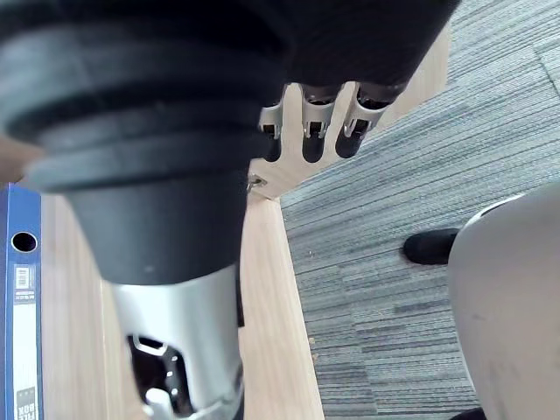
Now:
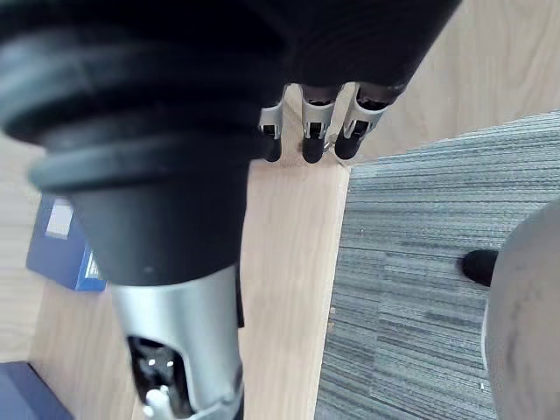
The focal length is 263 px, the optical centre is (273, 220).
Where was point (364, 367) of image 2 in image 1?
[361, 386]
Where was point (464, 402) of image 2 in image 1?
[459, 379]
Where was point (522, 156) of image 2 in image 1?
[413, 145]
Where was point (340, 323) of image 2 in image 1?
[323, 350]
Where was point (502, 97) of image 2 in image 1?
hidden
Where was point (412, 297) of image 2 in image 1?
[376, 299]
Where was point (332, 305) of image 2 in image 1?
[309, 336]
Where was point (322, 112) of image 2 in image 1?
on the gripper
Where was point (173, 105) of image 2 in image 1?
on the gripper
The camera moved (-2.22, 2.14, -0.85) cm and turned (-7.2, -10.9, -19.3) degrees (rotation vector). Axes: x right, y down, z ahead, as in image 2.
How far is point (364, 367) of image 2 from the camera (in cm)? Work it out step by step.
Same point in image 1: (361, 386)
Lens distortion: small
With the camera's turn undone = (361, 386) rotated by (7.2, 10.9, 19.3) degrees = (355, 379)
Parallax in y = 379 − 367 = 12 px
Pixels from centre = 379 − 220 = 159 px
Depth = (focal length × move down − pixels from centre × move ahead) ÷ parallax = (263 × 2.14 − 159 × (-0.85)) ÷ 12 = (562.82 − (-135.15)) ÷ 12 = 697.97 ÷ 12 = 58.2 cm
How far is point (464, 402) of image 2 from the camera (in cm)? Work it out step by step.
Same point in image 1: (459, 379)
Lens distortion: small
With the camera's turn undone = (459, 379) rotated by (7.2, 10.9, 19.3) degrees = (458, 418)
Parallax in y = 418 − 402 = 16 px
Pixels from centre = 418 − 220 = 198 px
Depth = (focal length × move down − pixels from centre × move ahead) ÷ parallax = (263 × 2.14 − 198 × (-0.85)) ÷ 16 = (562.82 − (-168.3)) ÷ 16 = 731.12 ÷ 16 = 45.7 cm
